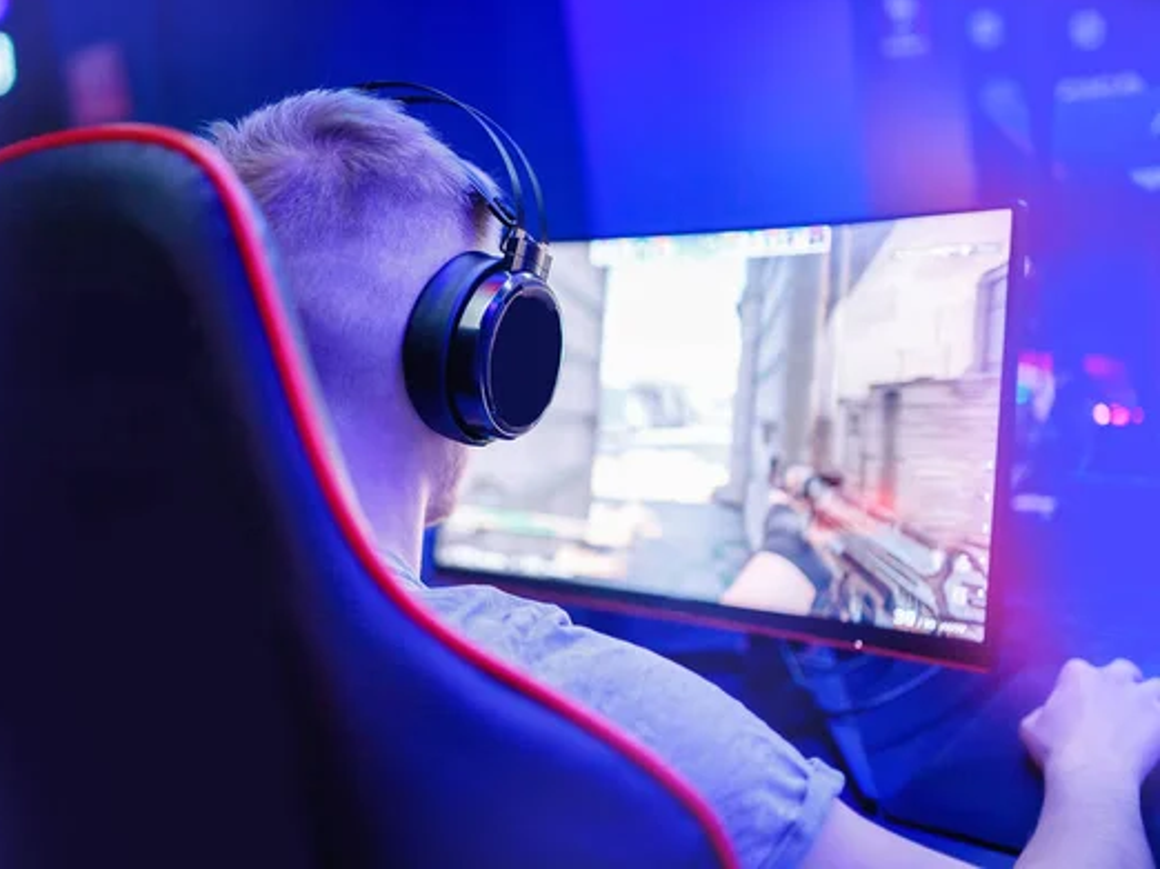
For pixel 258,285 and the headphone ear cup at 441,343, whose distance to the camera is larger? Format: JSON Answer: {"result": "headphone ear cup at 441,343"}
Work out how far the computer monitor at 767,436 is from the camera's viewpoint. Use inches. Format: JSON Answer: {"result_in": 43.5}
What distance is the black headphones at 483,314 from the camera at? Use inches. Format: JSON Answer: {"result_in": 30.1}
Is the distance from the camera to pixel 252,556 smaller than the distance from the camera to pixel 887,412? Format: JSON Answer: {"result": true}
